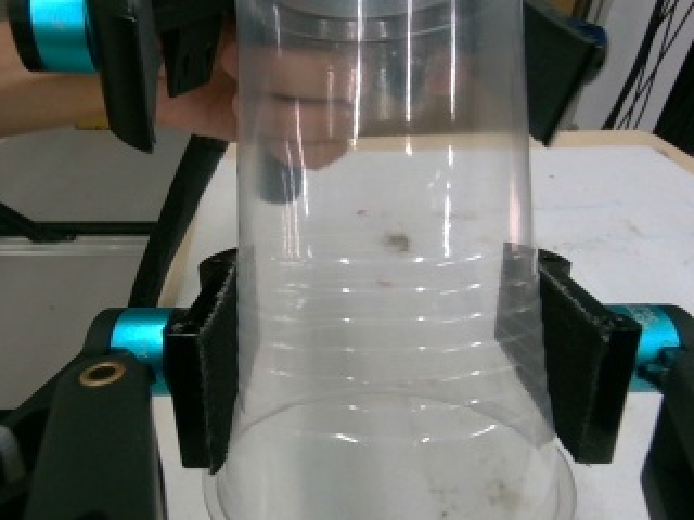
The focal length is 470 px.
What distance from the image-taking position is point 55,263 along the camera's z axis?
52.18 inches

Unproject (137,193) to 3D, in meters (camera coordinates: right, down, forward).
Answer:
(-0.759, -0.240, 1.677)

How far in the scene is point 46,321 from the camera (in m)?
1.141

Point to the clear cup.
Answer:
[391,284]

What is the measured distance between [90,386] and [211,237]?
0.336 meters

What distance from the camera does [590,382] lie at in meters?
0.076

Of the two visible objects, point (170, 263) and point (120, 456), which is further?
point (170, 263)

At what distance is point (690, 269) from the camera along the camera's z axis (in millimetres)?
370

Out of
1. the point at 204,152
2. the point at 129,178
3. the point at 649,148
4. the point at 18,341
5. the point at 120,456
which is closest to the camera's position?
the point at 120,456

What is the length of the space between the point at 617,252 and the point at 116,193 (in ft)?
5.506

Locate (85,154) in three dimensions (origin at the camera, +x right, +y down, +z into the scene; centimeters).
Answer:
(-109.2, -44.0, 191.8)

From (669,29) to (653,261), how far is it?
1023 millimetres

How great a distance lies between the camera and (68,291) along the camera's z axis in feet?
4.053

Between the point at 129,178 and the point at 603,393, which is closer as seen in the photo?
the point at 603,393

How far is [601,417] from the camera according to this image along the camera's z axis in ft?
0.255

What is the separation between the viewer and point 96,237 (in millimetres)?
1432

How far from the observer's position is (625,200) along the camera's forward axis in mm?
453

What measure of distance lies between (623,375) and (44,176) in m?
2.107
